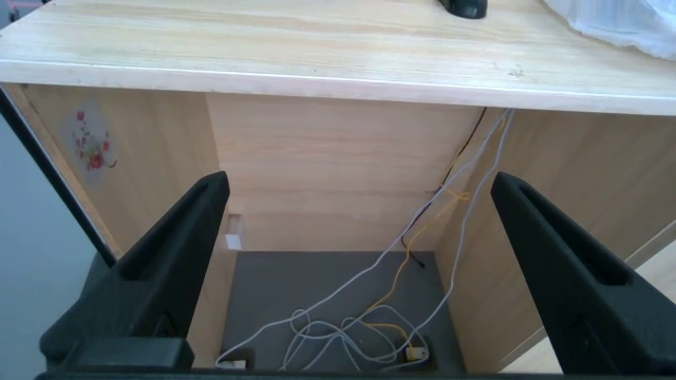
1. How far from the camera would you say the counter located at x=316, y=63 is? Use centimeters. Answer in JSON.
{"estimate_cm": 29.3}
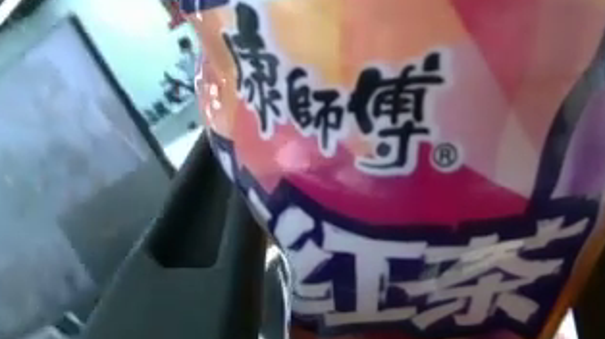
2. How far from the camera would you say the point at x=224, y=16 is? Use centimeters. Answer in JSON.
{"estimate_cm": 6.4}
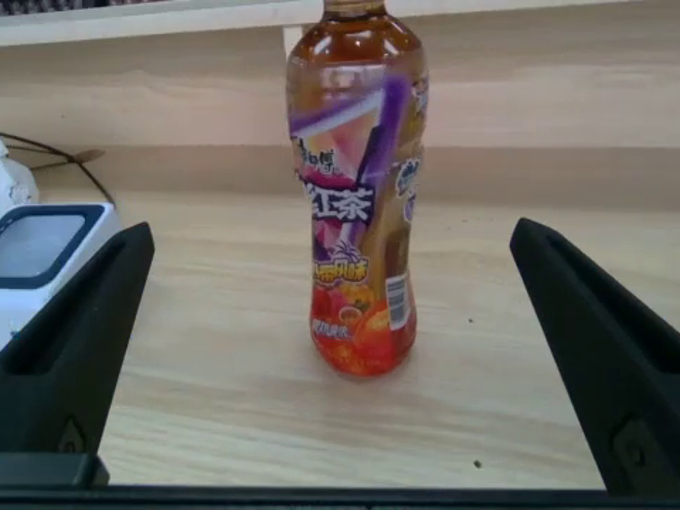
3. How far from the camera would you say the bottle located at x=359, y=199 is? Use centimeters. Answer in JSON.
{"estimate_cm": 20.8}
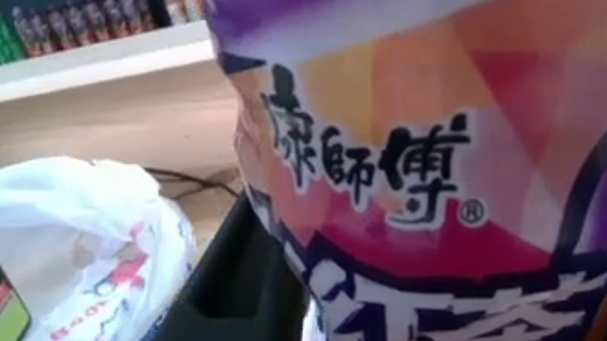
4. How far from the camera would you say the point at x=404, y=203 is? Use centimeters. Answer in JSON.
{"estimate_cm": 6.4}
